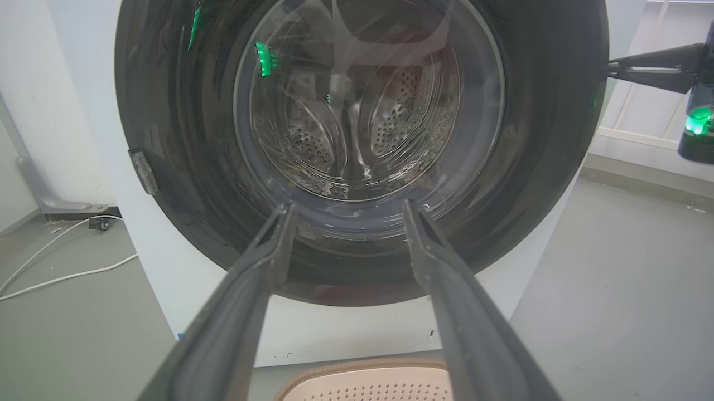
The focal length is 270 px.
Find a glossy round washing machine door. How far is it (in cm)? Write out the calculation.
Pixel: (184, 166)
Edges: (130, 153), (585, 153)
Size in pixels = 585 − 130 = 455 px
Physical size ≈ 49.8 cm
Depth = focal length × physical size / size in pixels = 270 × 49.8 / 455 = 29.6 cm
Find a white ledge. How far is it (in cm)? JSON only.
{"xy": [630, 138], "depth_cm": 145.3}
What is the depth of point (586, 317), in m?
0.668
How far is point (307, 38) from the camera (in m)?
0.296
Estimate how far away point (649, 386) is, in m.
0.515
